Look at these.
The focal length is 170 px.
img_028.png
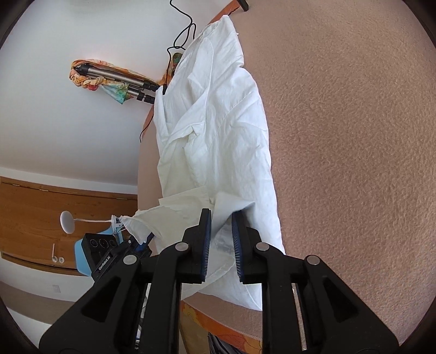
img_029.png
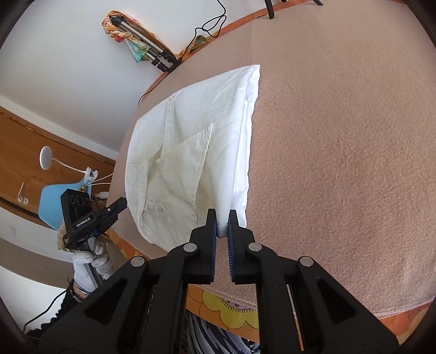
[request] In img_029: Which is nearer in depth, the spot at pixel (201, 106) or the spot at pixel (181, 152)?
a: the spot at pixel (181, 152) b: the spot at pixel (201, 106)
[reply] a: the spot at pixel (181, 152)
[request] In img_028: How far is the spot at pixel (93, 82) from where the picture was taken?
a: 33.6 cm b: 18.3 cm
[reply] a: 33.6 cm
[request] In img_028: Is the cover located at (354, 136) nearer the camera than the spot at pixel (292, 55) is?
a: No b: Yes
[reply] b: Yes
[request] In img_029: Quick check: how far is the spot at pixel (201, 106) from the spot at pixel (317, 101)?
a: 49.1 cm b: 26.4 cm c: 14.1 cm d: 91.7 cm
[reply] c: 14.1 cm
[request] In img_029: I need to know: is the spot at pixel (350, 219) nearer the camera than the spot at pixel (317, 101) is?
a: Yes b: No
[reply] a: Yes
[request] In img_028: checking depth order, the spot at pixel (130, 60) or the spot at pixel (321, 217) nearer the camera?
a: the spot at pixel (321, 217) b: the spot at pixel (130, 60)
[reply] a: the spot at pixel (321, 217)
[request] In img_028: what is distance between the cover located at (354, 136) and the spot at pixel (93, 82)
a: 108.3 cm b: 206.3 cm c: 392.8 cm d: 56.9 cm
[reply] d: 56.9 cm
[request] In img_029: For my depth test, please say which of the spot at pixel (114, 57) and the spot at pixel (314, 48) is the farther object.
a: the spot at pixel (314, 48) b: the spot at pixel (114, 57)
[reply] b: the spot at pixel (114, 57)
